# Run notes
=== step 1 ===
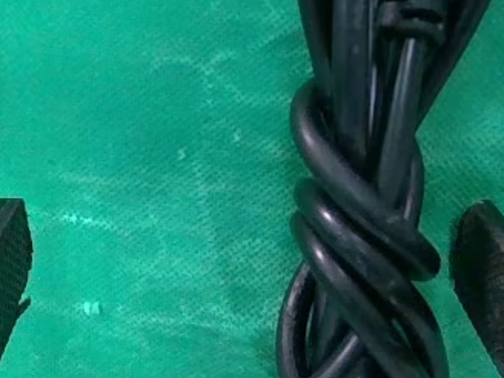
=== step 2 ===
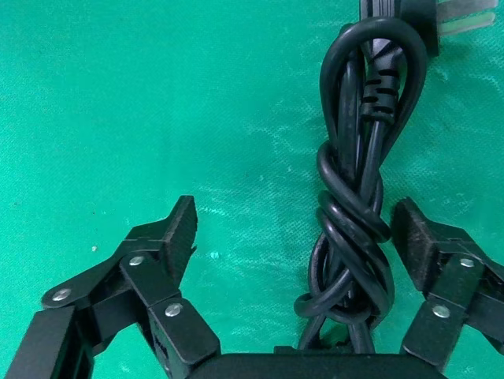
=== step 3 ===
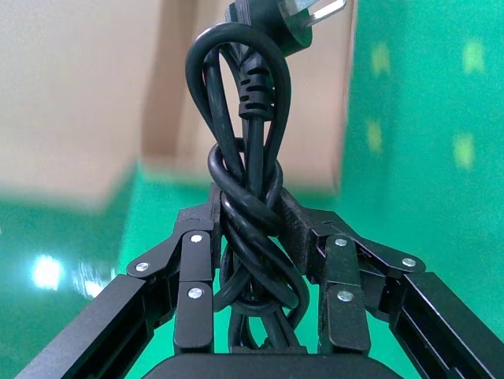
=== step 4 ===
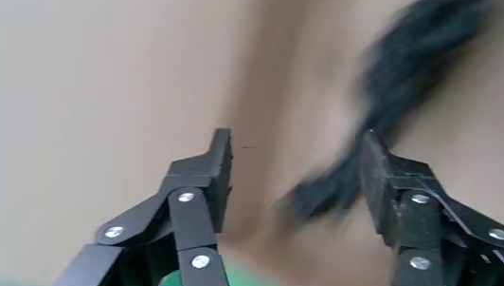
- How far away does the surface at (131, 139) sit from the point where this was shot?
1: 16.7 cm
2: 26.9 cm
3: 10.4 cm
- 2
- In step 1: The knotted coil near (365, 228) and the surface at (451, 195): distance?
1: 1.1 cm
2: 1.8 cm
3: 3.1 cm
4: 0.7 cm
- 3
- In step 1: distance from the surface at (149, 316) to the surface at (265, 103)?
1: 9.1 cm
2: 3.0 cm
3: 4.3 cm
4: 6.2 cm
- 4
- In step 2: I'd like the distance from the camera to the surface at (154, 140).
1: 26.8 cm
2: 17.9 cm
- 2
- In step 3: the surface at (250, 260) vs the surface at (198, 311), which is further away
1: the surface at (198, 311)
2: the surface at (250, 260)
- 2
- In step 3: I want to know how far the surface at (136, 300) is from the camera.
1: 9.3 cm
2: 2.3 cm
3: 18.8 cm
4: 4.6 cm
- 1
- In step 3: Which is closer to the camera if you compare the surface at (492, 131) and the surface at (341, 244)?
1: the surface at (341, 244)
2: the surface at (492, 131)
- 1
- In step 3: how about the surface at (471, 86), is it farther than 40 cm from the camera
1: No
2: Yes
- 1
